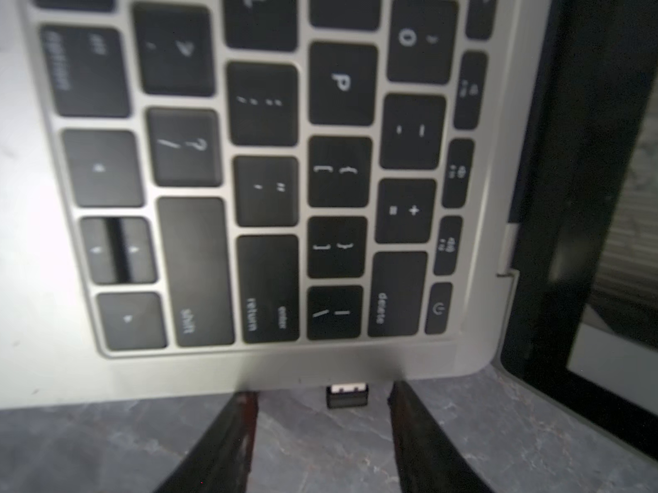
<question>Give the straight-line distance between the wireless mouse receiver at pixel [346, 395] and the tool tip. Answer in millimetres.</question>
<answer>8 mm from the fingertips.</answer>
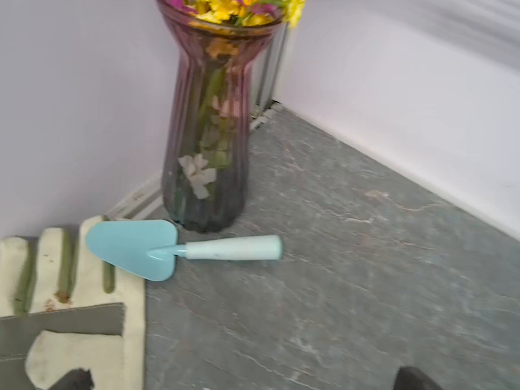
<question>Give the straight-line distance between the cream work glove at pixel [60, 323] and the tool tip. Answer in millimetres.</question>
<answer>243 mm from the fingertips.</answer>
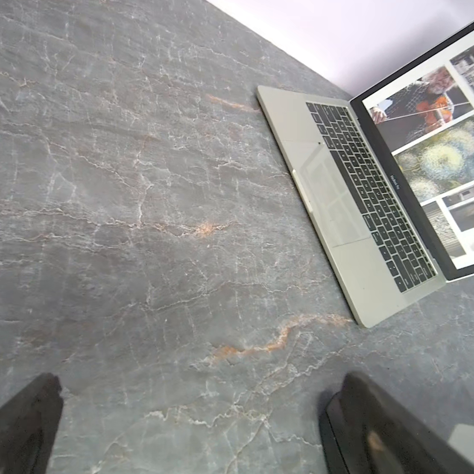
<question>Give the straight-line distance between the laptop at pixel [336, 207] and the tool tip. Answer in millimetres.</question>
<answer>330 mm from the fingertips.</answer>
